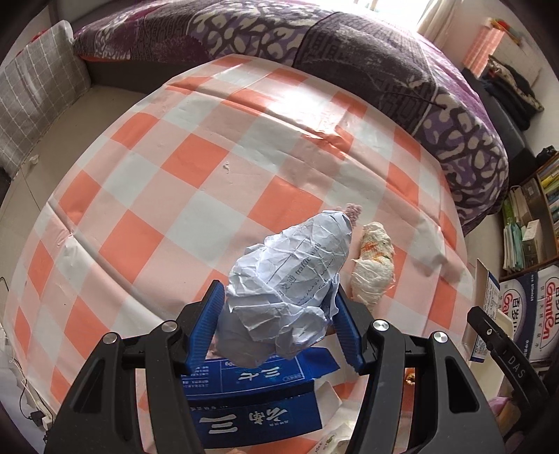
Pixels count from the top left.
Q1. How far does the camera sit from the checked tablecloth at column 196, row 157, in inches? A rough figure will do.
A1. About 8 in.

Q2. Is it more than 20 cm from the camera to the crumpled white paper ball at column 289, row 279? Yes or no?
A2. No.

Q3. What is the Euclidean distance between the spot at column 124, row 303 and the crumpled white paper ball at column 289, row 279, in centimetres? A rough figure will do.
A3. About 16 cm.

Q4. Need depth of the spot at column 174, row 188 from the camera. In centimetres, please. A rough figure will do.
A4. About 20 cm.

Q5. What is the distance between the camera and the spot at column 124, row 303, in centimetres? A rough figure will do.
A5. About 15 cm.

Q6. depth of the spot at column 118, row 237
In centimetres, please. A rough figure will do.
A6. About 17 cm.

